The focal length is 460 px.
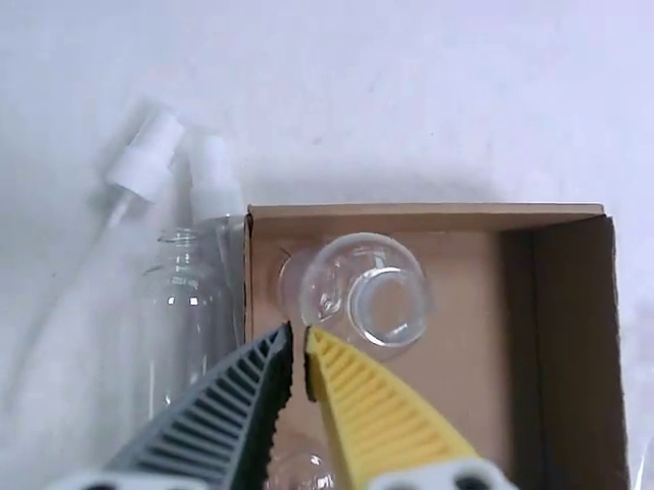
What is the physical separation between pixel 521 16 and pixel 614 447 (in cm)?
24.0

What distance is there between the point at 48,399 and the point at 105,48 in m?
0.168

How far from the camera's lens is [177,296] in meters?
0.224

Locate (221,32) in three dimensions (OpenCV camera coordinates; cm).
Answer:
(-5.5, -11.1, 23.9)

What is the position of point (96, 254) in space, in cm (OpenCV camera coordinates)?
(-10.9, 0.4, 21.8)

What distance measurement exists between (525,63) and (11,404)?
324 mm

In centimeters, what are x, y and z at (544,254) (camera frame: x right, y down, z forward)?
(11.7, 0.5, 25.1)

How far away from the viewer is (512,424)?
251mm

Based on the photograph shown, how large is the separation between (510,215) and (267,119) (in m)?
0.129

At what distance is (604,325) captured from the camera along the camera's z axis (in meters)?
0.212

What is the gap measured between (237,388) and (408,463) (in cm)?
3.9

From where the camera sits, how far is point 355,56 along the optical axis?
25.4 centimetres

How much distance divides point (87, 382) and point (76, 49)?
0.159 meters

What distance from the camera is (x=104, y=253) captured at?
219 millimetres

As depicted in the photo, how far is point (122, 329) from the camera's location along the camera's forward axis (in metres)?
0.218

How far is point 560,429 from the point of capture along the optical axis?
23.8cm

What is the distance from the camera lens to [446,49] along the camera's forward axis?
0.266 meters

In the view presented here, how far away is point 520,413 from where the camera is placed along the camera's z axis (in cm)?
25.2
